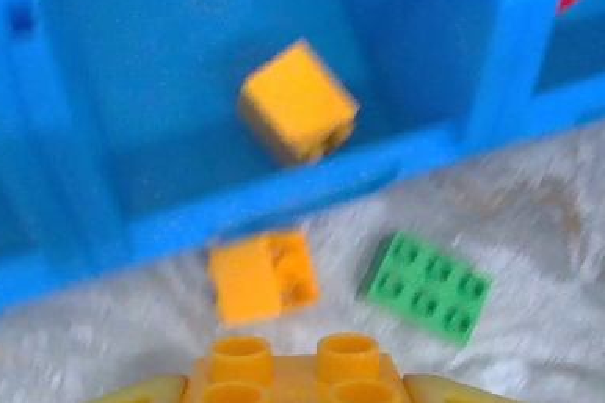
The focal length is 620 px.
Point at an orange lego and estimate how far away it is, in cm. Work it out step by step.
Position in the image: (295, 102)
Opposite edges: (260, 139), (334, 78)
Span in the image = √((334 - 260)² + (139 - 78)²) = 96 px
Actual span ≈ 4.1 cm
Distance = focal length × actual span / span in the image = 620 × 4.1 / 96 = 26.5 cm
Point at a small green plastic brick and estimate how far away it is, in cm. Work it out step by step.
Position in the image: (420, 283)
Opposite edges: (373, 259), (480, 312)
Span in the image = √((480 - 373)² + (312 - 259)²) = 119 px
Actual span ≈ 5.1 cm
Distance = focal length × actual span / span in the image = 620 × 5.1 / 119 = 26.6 cm
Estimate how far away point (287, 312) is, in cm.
26.8
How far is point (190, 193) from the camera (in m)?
0.269
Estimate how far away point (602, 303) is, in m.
0.292
